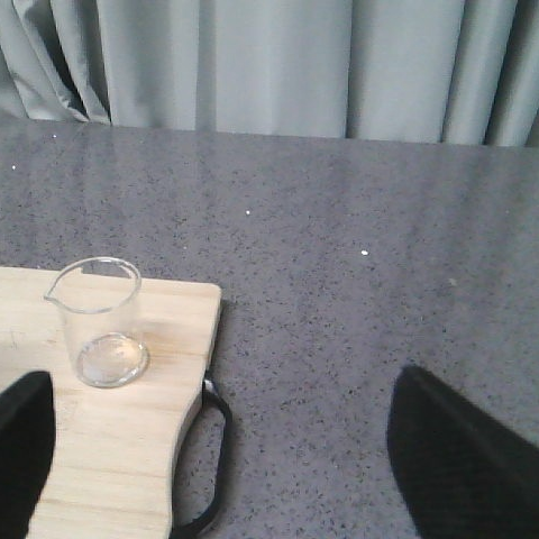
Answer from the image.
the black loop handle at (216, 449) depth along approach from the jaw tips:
0.15 m
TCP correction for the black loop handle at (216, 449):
0.01 m left, 0.14 m down
